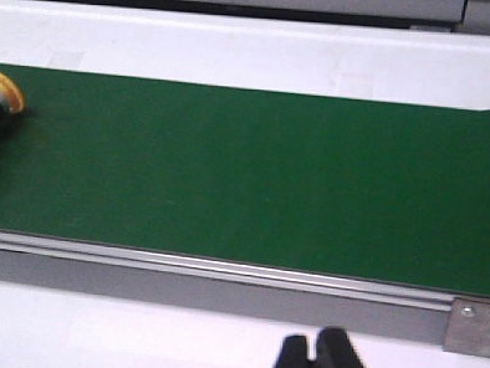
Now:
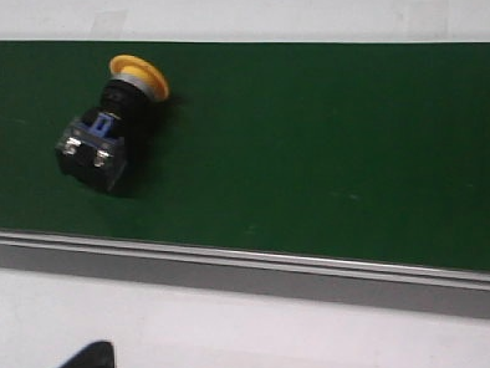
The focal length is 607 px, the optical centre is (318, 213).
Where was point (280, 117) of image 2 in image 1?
[221, 147]
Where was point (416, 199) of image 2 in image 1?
[334, 222]
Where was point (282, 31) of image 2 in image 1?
[228, 84]
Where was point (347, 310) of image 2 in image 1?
[266, 326]
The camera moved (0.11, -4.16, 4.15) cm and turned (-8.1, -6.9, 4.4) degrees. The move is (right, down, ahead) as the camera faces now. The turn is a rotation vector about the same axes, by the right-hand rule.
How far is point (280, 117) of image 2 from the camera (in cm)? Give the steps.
Match in image 1: (221, 147)
Lens distortion: small
Corrected for the turn = (221, 147) rotated by (8.1, 6.9, -4.4) degrees = (285, 65)
Shift in y = 65 − 117 = -52 px
Pixels from centre = 65 − 213 = -148 px
Depth = (focal length × move down − pixels from centre × move ahead) ÷ shift = (607 × (-4.16) − (-148) × 4.15) ÷ (-52) = (-2525.12 − (-614.2)) ÷ (-52) = -1910.92 ÷ (-52) = 36.7 cm
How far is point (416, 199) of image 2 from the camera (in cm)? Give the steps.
Match in image 1: (334, 222)
Lens distortion: small
Corrected for the turn = (334, 222) rotated by (8.1, 6.9, -4.4) degrees = (406, 131)
Shift in y = 131 − 199 = -68 px
Pixels from centre = 131 − 213 = -82 px
Depth = (focal length × move down − pixels from centre × move ahead) ÷ shift = (607 × (-4.16) − (-82) × 4.15) ÷ (-68) = (-2525.12 − (-340.3)) ÷ (-68) = -2184.82 ÷ (-68) = 32.1 cm
